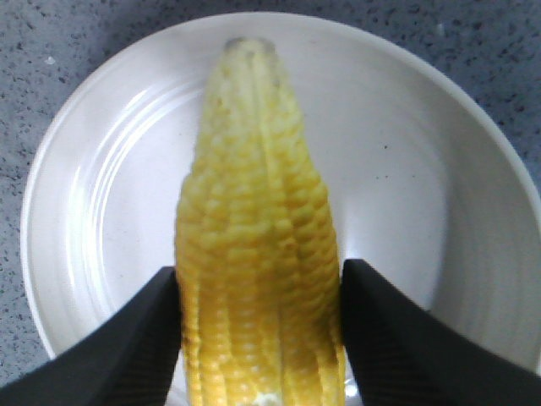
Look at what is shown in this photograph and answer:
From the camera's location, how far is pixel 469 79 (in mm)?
139

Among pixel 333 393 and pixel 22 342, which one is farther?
pixel 22 342

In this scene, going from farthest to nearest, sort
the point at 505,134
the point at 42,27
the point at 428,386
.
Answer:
the point at 42,27, the point at 505,134, the point at 428,386

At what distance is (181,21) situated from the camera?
0.156m

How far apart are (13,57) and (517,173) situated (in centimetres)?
19.6

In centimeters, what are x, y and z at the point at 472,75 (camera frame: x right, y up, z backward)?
(7.0, 3.7, -13.9)

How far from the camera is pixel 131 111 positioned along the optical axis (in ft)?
0.511

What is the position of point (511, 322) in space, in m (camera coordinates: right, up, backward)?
(0.081, -0.044, -0.134)

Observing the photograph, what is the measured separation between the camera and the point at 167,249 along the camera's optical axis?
6.94 inches

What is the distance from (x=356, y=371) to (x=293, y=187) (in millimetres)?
50

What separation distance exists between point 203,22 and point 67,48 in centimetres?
7.4

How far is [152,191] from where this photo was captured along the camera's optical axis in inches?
6.74

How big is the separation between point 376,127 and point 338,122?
0.013 meters

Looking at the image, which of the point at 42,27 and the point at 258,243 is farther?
the point at 42,27

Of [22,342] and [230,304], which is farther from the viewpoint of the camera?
[22,342]

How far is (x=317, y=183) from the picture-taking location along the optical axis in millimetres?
104

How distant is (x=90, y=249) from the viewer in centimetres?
18.2

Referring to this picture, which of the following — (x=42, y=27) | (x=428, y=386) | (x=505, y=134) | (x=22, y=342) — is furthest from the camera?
(x=22, y=342)

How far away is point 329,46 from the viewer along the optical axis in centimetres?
12.6

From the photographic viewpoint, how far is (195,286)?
0.335 feet

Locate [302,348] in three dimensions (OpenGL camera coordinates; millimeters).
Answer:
(10, -39, -99)

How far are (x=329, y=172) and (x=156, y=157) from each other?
2.70 inches

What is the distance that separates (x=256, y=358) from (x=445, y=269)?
0.266ft
